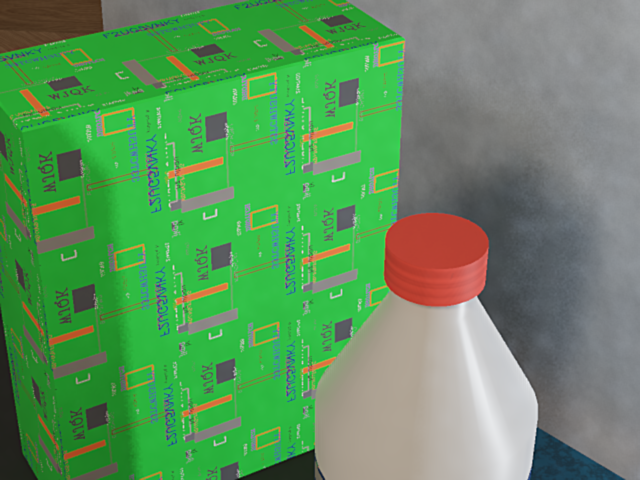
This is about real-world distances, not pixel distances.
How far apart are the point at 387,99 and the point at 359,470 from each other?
0.586 ft

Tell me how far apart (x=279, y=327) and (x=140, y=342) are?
0.06 meters

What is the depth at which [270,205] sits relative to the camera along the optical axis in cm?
51.7

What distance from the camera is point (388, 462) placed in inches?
15.29

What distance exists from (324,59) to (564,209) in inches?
26.99

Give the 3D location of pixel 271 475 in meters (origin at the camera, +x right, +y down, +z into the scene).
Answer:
(-0.022, 0.105, 0.585)

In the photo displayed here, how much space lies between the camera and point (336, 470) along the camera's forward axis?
40.4 centimetres

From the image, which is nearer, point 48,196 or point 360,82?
point 48,196

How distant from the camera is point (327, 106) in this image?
0.51 metres

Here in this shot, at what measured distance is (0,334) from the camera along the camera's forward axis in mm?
671

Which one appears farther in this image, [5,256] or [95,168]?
[5,256]

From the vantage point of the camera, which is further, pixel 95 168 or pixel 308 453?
pixel 308 453

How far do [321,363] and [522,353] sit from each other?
0.71 m

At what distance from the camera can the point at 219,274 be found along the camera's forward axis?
0.52 metres

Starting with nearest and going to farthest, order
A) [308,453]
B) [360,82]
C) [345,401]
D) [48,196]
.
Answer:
[345,401] < [48,196] < [360,82] < [308,453]

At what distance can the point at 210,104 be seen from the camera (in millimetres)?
479

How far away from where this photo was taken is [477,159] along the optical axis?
120.1 cm

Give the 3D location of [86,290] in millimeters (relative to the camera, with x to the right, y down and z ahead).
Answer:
(-87, 19, 491)

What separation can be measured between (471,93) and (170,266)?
0.71m

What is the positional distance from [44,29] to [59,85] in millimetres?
3323

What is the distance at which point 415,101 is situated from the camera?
4.040ft

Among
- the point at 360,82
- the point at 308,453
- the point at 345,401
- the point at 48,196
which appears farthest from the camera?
the point at 308,453

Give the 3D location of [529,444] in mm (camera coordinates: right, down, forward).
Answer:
(64, 63, 404)
